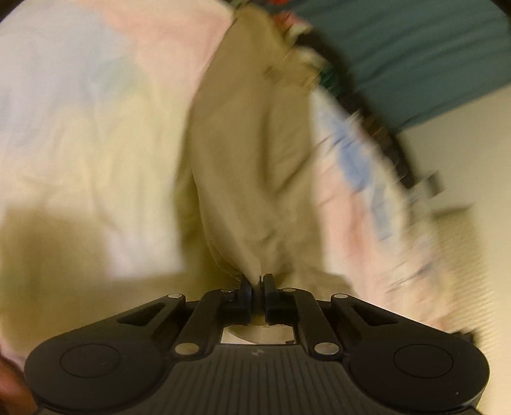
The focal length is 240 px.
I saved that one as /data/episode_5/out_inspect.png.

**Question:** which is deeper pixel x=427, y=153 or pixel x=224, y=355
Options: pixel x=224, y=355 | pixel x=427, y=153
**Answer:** pixel x=427, y=153

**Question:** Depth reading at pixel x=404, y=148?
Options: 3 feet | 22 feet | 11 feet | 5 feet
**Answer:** 5 feet

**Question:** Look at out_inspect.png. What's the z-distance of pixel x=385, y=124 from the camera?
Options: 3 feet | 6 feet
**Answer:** 6 feet

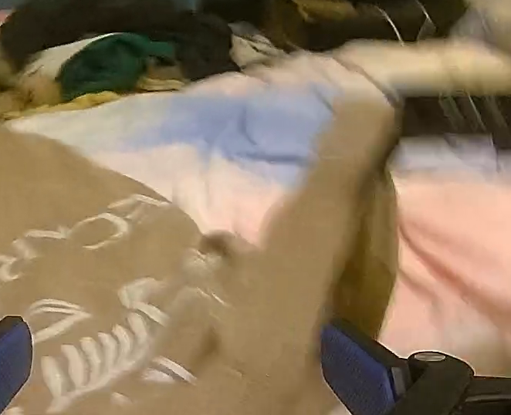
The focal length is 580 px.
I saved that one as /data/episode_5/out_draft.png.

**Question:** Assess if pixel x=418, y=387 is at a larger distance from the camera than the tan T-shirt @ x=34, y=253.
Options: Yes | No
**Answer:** No

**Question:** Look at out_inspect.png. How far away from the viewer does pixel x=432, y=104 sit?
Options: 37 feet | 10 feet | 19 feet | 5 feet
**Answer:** 5 feet

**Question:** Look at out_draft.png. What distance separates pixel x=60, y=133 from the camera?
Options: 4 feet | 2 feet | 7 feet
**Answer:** 2 feet

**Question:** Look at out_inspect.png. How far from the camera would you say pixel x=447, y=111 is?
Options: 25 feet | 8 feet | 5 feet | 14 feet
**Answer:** 5 feet

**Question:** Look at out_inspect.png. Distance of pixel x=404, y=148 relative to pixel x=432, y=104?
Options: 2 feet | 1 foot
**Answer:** 2 feet

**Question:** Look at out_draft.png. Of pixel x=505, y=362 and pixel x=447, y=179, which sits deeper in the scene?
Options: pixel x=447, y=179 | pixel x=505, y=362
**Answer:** pixel x=447, y=179

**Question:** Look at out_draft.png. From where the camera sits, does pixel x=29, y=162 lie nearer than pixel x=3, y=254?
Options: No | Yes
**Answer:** No

